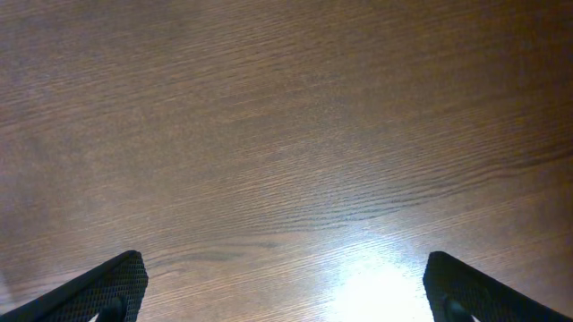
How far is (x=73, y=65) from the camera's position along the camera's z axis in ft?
0.889

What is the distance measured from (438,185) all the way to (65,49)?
1.291 feet

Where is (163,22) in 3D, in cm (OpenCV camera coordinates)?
(-11.4, -13.0, 27.4)

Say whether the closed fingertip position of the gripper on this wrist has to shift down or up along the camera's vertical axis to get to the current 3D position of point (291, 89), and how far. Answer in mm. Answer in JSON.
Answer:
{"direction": "up", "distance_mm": 104}

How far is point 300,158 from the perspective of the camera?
0.295m

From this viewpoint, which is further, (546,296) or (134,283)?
(546,296)

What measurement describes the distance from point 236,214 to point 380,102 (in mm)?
185

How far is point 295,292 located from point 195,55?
262mm

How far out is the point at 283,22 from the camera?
282 mm

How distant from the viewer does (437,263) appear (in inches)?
3.48

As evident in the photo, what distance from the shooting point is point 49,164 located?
10.90 inches

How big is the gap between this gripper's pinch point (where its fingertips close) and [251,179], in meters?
0.201

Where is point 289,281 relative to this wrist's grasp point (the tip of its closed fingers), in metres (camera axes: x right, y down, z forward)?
(0.006, 0.093, 0.210)

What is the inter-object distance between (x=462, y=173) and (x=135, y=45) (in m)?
0.356

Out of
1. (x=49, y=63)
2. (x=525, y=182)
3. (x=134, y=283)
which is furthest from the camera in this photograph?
(x=525, y=182)

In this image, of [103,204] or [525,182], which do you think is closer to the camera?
[103,204]

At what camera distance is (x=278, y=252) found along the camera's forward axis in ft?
0.990

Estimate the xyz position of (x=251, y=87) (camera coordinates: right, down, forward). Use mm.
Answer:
(-32, -71, 285)

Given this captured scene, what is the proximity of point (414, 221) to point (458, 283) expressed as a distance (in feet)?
0.829

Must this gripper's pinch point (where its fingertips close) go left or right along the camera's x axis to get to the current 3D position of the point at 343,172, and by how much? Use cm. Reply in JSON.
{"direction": "right", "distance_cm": 6.1}

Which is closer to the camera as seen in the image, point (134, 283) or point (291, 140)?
point (134, 283)

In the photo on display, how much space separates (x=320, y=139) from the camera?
0.968 feet

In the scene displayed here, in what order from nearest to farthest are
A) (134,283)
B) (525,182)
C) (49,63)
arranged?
(134,283)
(49,63)
(525,182)

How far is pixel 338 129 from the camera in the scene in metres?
0.295

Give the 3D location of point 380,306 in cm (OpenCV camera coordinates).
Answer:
(10.5, 16.0, 31.6)

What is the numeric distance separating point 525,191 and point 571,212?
6.2 centimetres

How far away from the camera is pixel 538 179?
0.317m
